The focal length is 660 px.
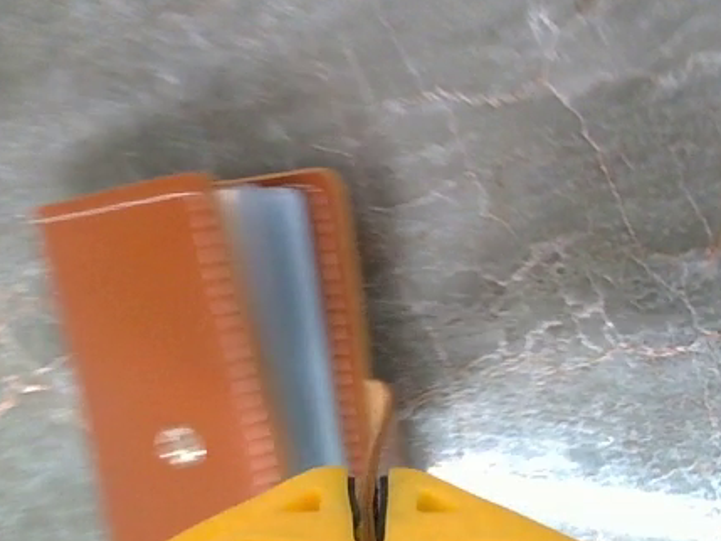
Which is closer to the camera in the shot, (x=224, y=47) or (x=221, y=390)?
(x=221, y=390)

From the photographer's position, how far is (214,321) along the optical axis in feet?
0.39

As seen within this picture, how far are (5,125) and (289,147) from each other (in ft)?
0.27

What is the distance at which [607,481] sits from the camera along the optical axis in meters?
0.13

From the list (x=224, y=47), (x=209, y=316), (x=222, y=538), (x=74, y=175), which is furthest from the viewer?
(x=74, y=175)

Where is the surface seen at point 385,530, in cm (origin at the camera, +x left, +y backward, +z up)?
(-0.3, -7.4, -2.9)

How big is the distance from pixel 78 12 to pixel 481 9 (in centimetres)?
9.5

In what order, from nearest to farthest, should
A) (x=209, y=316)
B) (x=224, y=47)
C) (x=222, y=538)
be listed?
(x=222, y=538) → (x=209, y=316) → (x=224, y=47)

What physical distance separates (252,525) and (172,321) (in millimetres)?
56

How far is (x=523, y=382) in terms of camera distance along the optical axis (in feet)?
0.43

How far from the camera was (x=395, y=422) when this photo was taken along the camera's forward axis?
0.14 metres

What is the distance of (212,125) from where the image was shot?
0.479 ft

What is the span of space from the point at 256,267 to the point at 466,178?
44 millimetres

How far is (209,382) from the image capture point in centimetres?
12.2

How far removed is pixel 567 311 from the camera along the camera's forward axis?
0.13 m

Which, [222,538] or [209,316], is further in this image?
[209,316]

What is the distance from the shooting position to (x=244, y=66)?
140mm

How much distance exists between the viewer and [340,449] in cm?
12.7

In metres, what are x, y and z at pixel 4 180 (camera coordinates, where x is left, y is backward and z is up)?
(0.093, -0.172, 0.024)

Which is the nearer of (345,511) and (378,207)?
(345,511)

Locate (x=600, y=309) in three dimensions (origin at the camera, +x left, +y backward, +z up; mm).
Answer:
(-46, -123, -7)

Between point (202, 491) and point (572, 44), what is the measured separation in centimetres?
11.0

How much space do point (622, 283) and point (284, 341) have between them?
0.06 meters
